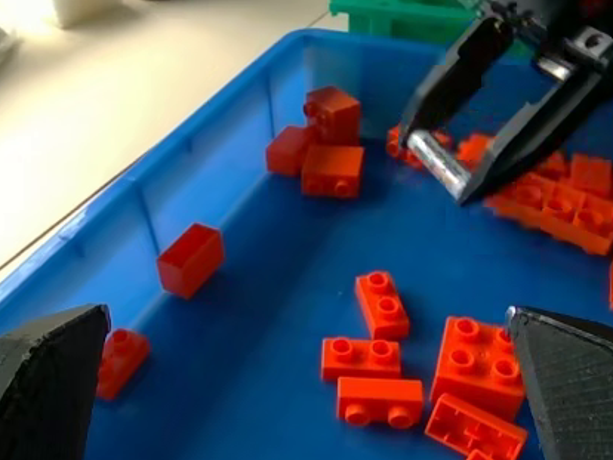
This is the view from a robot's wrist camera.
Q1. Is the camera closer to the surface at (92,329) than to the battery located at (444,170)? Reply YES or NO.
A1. YES.

